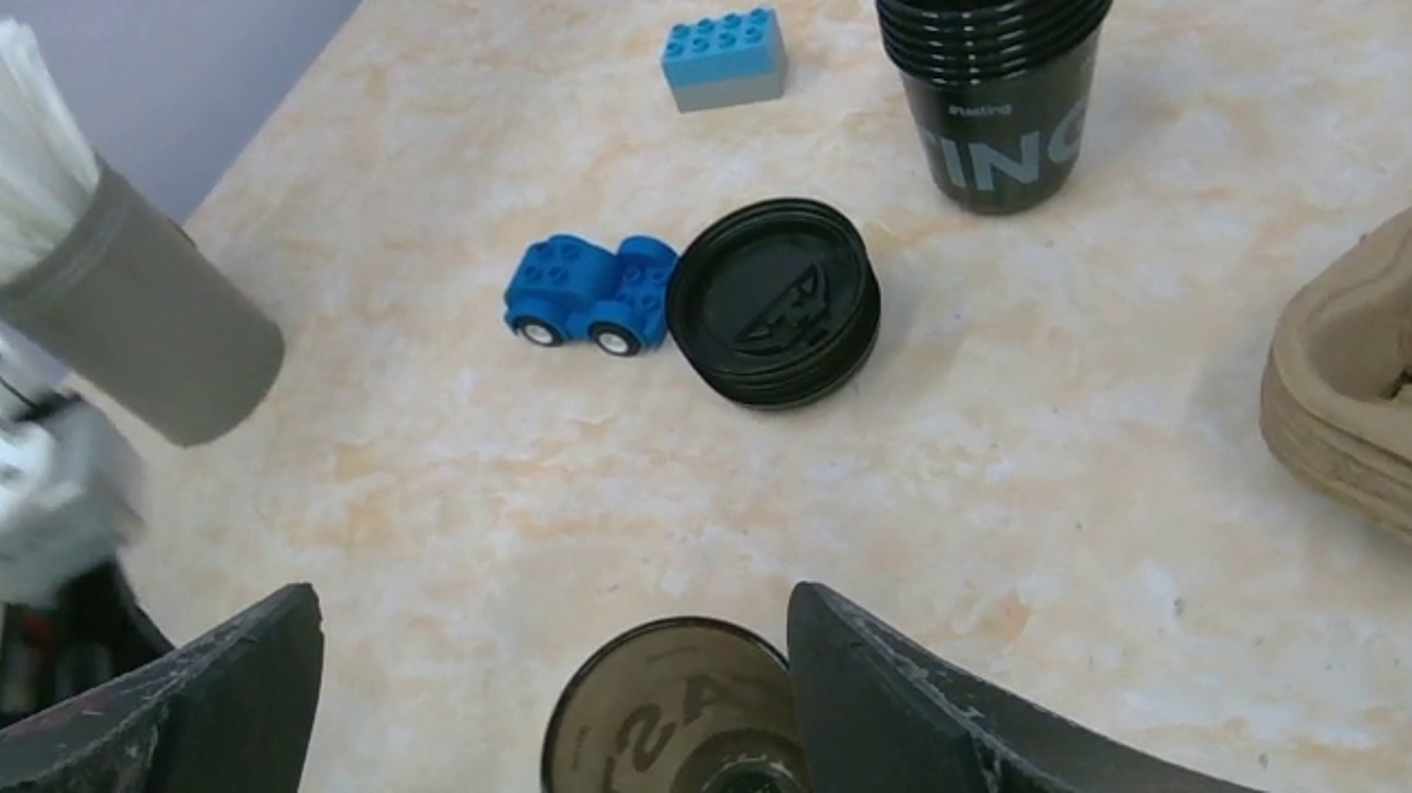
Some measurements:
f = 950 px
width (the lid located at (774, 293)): 8.9 centimetres
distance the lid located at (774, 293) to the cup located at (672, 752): 21.1 centimetres
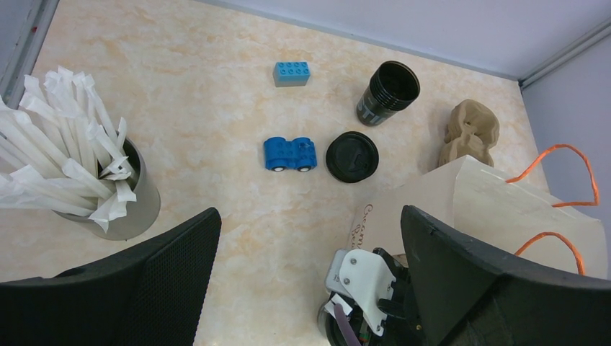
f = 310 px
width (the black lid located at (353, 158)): 9.6 centimetres
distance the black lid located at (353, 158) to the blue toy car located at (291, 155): 11.8 centimetres
